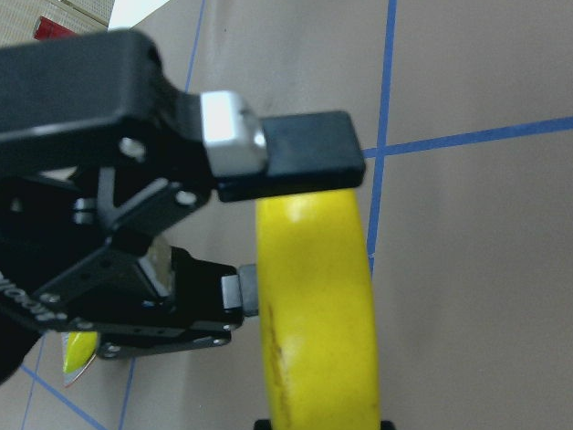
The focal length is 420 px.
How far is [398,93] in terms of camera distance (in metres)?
0.419

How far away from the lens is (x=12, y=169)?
10.0cm

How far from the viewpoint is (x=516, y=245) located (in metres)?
0.314

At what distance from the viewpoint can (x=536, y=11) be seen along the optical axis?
0.342 m

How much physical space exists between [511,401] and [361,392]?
0.754 feet

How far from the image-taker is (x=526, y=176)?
31.9 cm

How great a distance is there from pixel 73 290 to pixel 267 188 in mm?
90

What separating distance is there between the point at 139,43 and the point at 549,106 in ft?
1.058

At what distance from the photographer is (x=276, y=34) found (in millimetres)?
581

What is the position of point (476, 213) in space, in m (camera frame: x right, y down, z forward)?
(0.154, -0.001, 0.340)

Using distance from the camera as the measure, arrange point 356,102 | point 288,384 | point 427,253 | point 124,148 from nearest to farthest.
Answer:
point 124,148 → point 288,384 → point 427,253 → point 356,102

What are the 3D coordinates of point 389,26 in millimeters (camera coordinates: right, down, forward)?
(109, -199, 445)

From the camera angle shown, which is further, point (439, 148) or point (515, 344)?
point (439, 148)

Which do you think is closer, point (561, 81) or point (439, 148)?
point (561, 81)

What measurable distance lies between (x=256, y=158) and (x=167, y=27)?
2.762 ft

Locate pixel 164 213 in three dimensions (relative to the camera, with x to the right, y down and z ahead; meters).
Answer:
(-0.036, -0.001, 0.126)

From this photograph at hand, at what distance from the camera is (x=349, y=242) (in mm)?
135

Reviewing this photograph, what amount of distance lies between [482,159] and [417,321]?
145 mm

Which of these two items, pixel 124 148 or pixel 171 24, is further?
pixel 171 24

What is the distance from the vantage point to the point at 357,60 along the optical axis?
1.529ft

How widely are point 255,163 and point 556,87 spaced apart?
0.311 metres

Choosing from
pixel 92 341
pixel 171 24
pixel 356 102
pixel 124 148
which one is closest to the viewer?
pixel 124 148

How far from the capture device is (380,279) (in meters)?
0.387
